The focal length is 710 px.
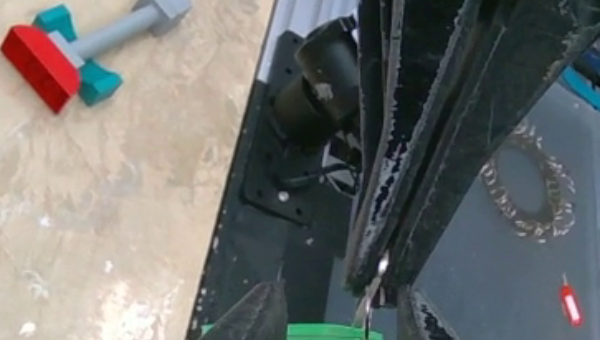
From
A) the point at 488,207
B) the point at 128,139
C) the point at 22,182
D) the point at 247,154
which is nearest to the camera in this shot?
the point at 22,182

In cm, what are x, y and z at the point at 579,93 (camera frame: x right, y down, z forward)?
(41.2, -11.3, 101.0)

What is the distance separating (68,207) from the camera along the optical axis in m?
0.538

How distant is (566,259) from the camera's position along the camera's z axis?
0.831m

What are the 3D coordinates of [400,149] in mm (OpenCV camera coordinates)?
(20, -4, 140)

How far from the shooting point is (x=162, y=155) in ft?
1.962

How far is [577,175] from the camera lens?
3.008 ft

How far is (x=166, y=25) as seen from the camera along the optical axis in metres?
0.630

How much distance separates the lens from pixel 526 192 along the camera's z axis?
83.6 cm

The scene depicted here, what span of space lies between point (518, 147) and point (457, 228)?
0.181 metres

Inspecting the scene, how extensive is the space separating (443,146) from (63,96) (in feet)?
1.478

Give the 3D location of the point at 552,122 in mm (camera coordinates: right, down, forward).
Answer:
(346, -64, 938)

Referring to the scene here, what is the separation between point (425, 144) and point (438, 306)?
0.581 m

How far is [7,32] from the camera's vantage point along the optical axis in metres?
0.566

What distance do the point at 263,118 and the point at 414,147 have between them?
52.7 cm

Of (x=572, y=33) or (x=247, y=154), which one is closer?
(x=572, y=33)

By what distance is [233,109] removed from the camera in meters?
0.657

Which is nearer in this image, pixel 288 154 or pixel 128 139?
pixel 128 139

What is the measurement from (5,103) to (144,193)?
0.119 metres

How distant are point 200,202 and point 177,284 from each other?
76 millimetres

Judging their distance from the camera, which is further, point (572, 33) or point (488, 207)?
point (488, 207)

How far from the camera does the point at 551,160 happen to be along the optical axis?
888 millimetres

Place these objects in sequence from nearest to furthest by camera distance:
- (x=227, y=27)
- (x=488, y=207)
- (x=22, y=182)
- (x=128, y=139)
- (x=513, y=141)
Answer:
1. (x=22, y=182)
2. (x=128, y=139)
3. (x=227, y=27)
4. (x=488, y=207)
5. (x=513, y=141)
